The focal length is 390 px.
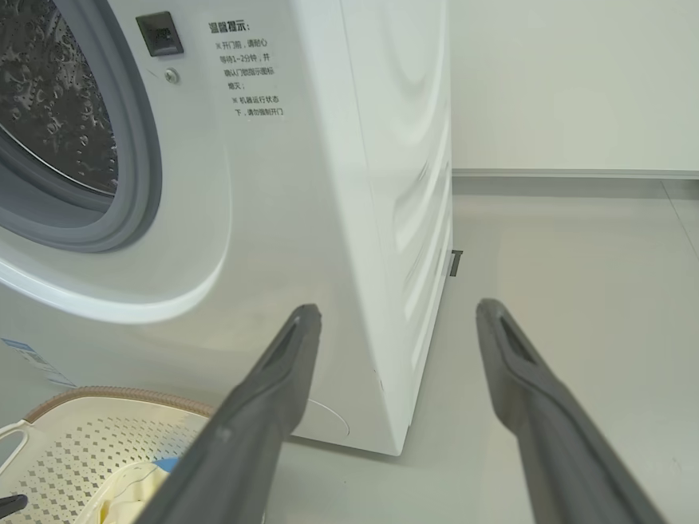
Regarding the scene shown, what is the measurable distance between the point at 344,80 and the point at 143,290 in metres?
0.312

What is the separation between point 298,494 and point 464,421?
22.3 cm

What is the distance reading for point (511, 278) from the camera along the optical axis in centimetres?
70.0

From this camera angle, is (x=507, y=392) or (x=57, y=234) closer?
(x=507, y=392)

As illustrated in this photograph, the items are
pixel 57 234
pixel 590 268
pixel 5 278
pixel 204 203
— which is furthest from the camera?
pixel 590 268

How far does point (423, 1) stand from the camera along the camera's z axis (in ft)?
1.237

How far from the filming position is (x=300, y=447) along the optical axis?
1.734 ft

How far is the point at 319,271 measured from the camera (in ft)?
0.956

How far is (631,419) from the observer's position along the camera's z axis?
459mm

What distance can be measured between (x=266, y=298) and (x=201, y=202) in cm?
8.8

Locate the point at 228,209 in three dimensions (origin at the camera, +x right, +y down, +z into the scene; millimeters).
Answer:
(-85, -37, 296)

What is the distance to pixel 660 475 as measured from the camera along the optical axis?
0.403m

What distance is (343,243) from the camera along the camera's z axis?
26.6cm

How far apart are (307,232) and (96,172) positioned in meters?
0.326

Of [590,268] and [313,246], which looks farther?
[590,268]

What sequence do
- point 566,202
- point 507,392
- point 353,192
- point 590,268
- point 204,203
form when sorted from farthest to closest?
point 566,202 > point 590,268 > point 204,203 > point 353,192 > point 507,392

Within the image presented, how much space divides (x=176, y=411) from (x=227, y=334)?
0.454 feet

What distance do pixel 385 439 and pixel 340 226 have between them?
0.289 meters

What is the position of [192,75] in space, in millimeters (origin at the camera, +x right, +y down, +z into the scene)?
(-90, -109, 243)

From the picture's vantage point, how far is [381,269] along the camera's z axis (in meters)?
0.328

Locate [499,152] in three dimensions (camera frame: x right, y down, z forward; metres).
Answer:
(0.330, -0.239, 0.837)

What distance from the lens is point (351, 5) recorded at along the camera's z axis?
0.748ft

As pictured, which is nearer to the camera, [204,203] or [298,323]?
[298,323]
